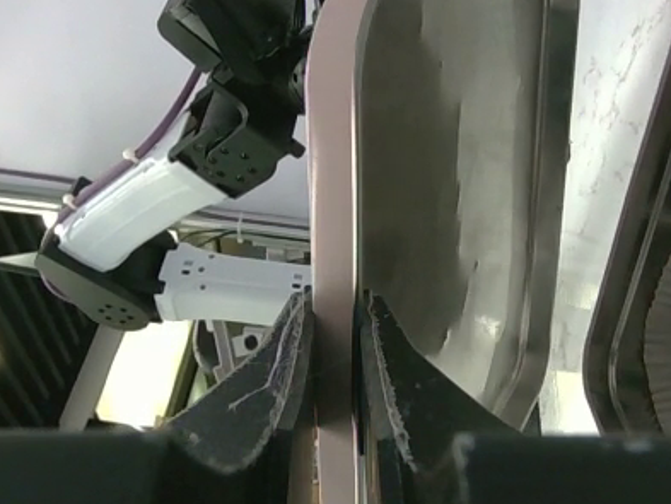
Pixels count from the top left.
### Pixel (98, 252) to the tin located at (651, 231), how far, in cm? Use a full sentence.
The estimated distance from the tin located at (651, 231) to pixel (98, 252) is 44.9 centimeters.

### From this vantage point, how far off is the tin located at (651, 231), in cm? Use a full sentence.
From the viewpoint of this photo, the tin located at (651, 231) is 26.1 centimeters away.

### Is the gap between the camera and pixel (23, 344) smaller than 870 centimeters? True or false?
True.

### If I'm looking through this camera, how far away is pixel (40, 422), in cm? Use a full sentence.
From the viewpoint of this photo, pixel (40, 422) is 405.6 centimeters away.

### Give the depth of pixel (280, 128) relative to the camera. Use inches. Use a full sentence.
Pixel (280, 128) is at a depth of 17.0 inches.

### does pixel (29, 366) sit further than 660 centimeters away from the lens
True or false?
False.

